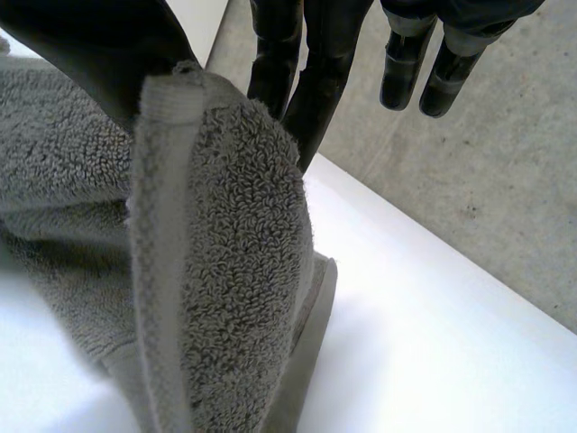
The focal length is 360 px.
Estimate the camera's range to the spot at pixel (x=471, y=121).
Somewhere near 0.617 metres.

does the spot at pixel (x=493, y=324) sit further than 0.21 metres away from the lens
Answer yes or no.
yes

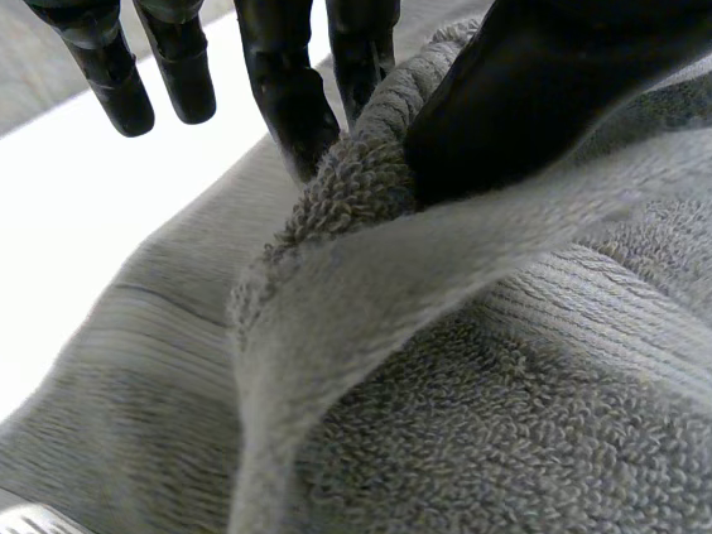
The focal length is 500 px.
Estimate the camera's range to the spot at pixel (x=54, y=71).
Somewhere near 0.562 metres.

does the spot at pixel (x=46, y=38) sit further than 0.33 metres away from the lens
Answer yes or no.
yes

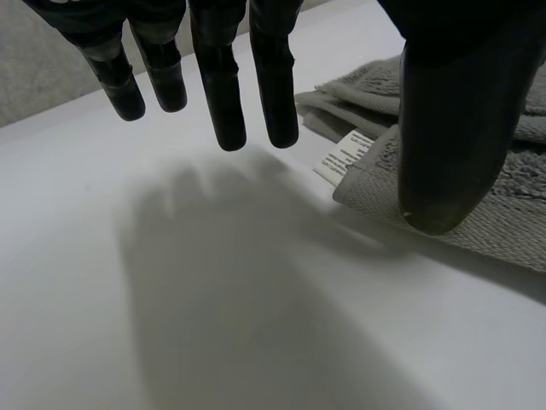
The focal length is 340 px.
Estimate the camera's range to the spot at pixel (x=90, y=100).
Somewhere near 0.481 metres.

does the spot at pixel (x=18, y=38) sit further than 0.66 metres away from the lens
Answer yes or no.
no

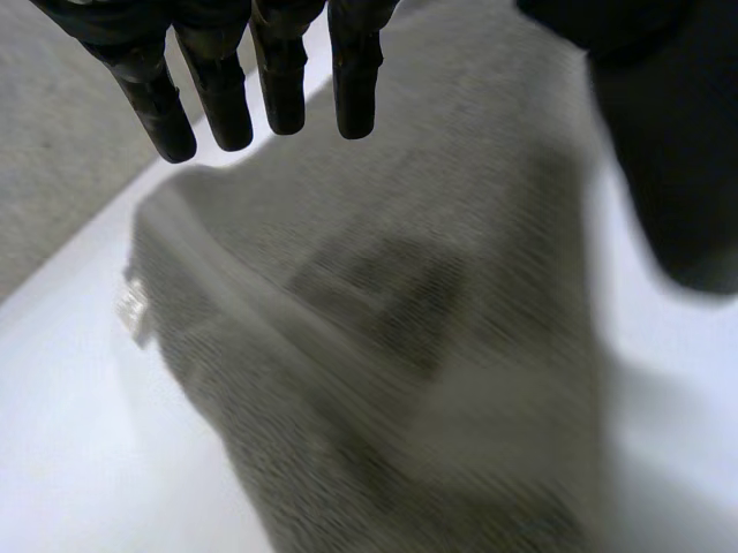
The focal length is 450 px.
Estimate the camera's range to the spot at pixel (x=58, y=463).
Somewhere near 0.292 metres.

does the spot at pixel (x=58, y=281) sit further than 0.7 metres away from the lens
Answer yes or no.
no

